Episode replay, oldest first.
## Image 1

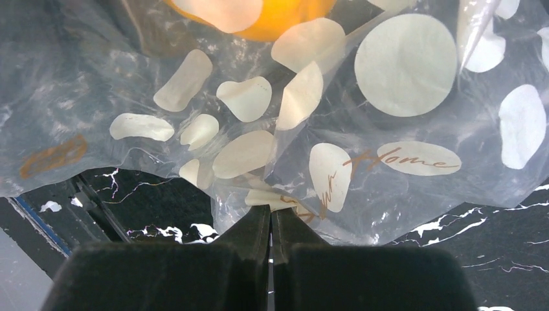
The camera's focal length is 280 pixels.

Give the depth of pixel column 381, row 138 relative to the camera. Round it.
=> Approx. 6 inches.
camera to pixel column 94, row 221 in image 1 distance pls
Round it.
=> Approx. 10 inches.
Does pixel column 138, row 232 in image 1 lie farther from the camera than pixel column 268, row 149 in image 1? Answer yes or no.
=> Yes.
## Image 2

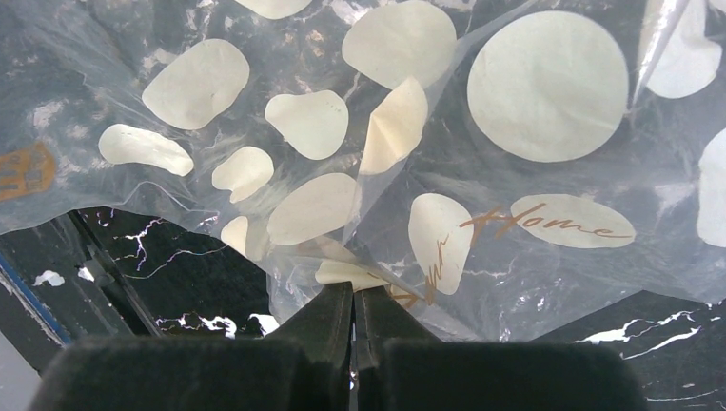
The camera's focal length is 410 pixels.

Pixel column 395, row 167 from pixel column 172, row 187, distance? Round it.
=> Approx. 4 inches.
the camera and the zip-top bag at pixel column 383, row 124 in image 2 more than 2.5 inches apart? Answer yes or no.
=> Yes.
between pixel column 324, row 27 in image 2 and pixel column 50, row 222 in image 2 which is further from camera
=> Pixel column 50, row 222 in image 2.
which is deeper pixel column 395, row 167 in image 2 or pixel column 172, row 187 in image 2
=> Pixel column 172, row 187 in image 2.
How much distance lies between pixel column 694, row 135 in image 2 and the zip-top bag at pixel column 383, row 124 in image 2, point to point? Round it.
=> Approx. 4 inches.
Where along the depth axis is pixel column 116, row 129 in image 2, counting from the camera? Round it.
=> Approx. 8 inches.
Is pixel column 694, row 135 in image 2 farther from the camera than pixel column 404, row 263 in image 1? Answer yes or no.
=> Yes.
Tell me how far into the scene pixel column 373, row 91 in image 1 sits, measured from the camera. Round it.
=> Approx. 4 inches.
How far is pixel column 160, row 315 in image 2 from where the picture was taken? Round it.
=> Approx. 10 inches.
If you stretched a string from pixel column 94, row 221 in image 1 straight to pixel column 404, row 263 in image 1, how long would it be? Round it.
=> Approx. 12 inches.
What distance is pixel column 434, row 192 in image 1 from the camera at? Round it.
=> Approx. 7 inches.
